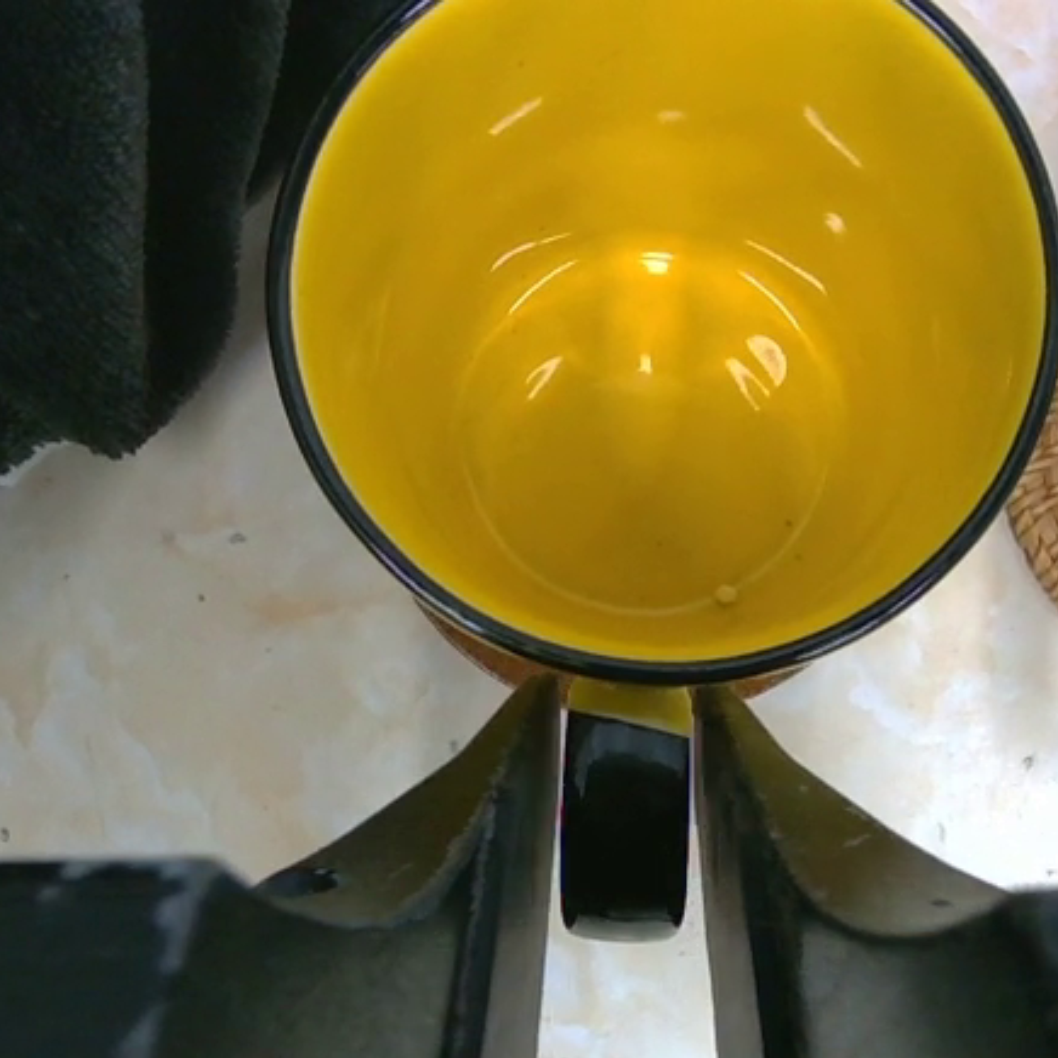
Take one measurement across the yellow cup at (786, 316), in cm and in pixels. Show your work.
Physical size ≈ 8.3 cm
Endpoints: (377, 553), (1043, 168)
Size in the image = √((1043 - 377)² + (553 - 168)²) = 769 px
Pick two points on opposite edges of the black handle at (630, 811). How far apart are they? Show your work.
Physical size ≈ 1.5 cm
Endpoints: (561, 808), (689, 814)
Size in the image = √((689 - 561)² + (814 - 808)²) = 128 px
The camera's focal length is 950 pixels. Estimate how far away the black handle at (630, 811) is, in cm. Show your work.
Depth = focal length × physical size / size in the image = 950 × 1.5 / 128 = 11.1 cm
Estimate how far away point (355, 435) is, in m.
0.113
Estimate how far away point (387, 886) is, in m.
0.073
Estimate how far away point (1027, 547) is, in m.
0.191
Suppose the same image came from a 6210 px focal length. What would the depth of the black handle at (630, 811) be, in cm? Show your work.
Depth = focal length × physical size / size in the image = 6210 × 1.5 / 128 = 72.8 cm
